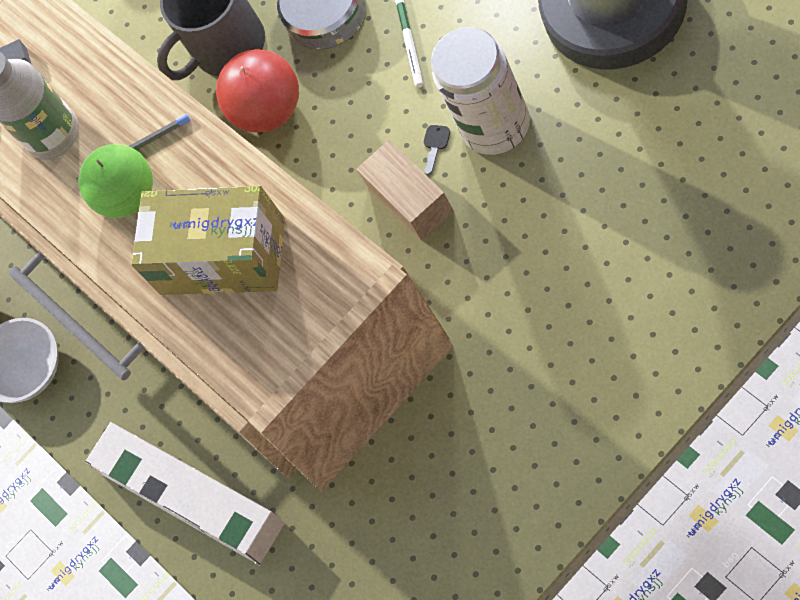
**Question:** How far is the mug at pixel column 211, row 38 from where the picture was taken?
a) 1.83 metres b) 0.90 metres
**Answer:** a)

**Question:** What's the depth to the box at pixel column 209, row 240?
a) 1.09 metres b) 1.55 metres
**Answer:** b)

**Question:** Roughly how far is the jar at pixel column 480, row 90 from the mug at pixel column 211, row 38 in the actual scene?
a) 0.16 metres b) 0.31 metres c) 0.08 metres d) 0.04 metres
**Answer:** b)

**Question:** Find the distance between the spot at pixel column 197, row 382 and the camera.
a) 2.68 metres b) 1.60 metres
**Answer:** b)

**Question:** Where along the depth axis is the jar at pixel column 480, row 90, counting from the camera?
a) 1.67 metres b) 1.04 metres c) 0.64 metres d) 2.71 metres
**Answer:** a)

**Question:** Determine whether the key at pixel column 435, row 143 is located at a distance greater than 4.1 metres from the camera.
a) Yes b) No
**Answer:** b)

